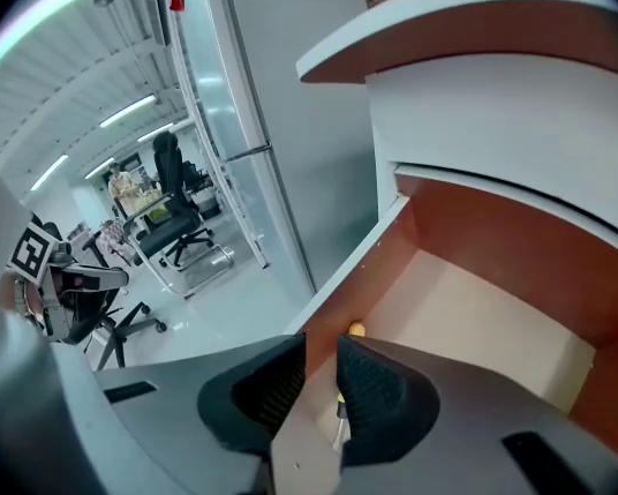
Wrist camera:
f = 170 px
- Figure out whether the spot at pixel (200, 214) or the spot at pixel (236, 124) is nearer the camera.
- the spot at pixel (236, 124)
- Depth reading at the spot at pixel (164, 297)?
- ~1.151 m
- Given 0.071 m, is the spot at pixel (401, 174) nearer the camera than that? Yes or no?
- no
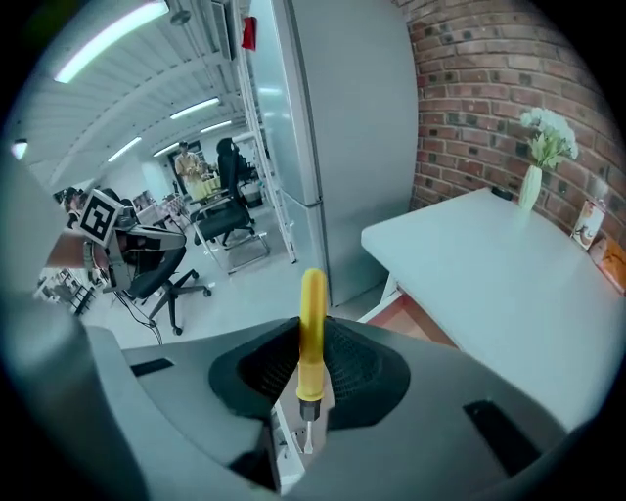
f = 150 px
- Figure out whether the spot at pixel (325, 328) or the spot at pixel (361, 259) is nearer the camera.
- the spot at pixel (325, 328)
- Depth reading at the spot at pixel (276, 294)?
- ~1.029 m
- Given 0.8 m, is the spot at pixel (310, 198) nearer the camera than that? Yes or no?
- yes
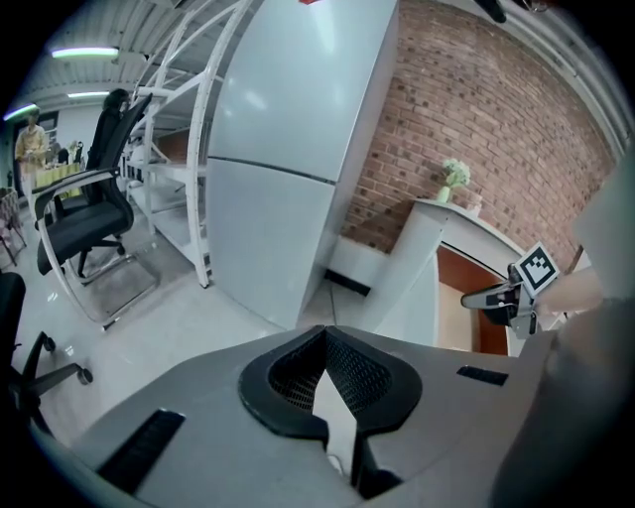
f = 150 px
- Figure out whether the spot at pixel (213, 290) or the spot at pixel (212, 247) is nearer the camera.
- the spot at pixel (212, 247)
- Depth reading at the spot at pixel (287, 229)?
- ~0.429 m
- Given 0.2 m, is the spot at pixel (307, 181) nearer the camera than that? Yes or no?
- no
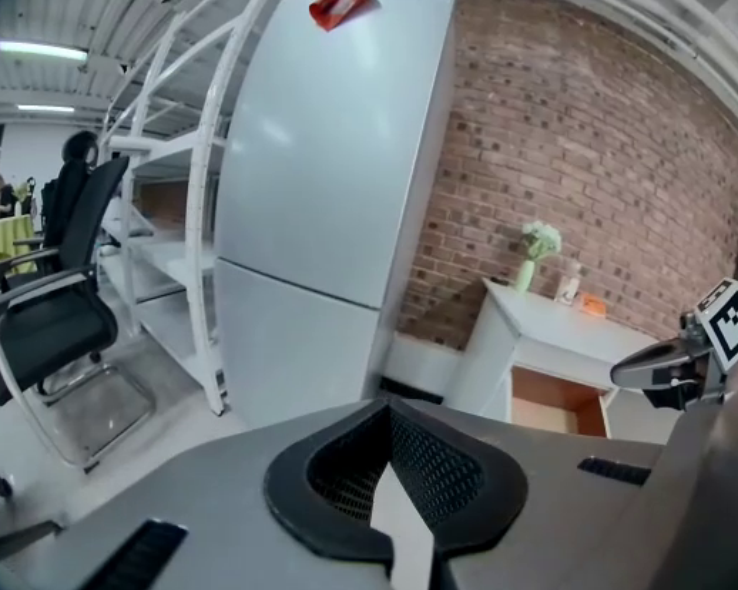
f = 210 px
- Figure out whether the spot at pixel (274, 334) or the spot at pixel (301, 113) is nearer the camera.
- the spot at pixel (301, 113)
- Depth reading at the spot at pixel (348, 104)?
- ~0.339 m
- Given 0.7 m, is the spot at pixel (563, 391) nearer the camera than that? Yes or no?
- yes
